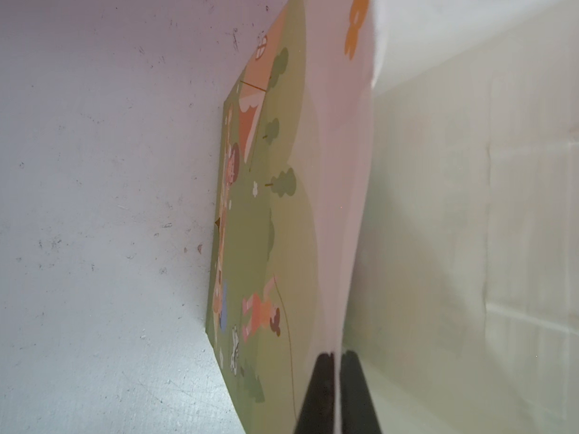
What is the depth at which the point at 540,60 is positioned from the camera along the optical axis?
0.395 feet

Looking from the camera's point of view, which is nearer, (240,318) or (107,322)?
(240,318)

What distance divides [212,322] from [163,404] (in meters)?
0.092

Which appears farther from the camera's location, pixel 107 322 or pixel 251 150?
pixel 107 322

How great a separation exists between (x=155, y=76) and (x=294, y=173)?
258 millimetres

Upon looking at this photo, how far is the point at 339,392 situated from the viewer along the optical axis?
80 millimetres

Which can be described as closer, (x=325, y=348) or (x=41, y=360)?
(x=325, y=348)

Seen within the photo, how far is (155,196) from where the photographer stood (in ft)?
1.011

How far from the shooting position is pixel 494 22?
12.3cm

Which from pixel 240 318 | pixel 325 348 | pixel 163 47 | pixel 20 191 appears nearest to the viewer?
pixel 325 348

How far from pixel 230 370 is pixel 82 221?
0.191m

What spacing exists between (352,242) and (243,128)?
143 mm

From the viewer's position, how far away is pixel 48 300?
0.288 meters

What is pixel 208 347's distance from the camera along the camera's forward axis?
0.325 m

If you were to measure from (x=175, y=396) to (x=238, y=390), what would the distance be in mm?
182

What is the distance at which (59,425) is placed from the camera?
0.961 feet

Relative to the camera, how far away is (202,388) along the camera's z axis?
12.78 inches

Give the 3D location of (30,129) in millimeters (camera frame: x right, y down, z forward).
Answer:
(-206, -68, 280)

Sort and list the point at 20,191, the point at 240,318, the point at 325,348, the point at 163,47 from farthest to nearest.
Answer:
the point at 163,47
the point at 20,191
the point at 240,318
the point at 325,348

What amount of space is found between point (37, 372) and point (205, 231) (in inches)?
6.24

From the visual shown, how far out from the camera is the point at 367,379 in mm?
209

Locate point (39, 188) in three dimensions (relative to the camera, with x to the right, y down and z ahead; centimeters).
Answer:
(-19.9, -2.3, 28.3)

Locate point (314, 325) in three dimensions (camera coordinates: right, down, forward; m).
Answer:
(0.007, 0.028, 0.090)
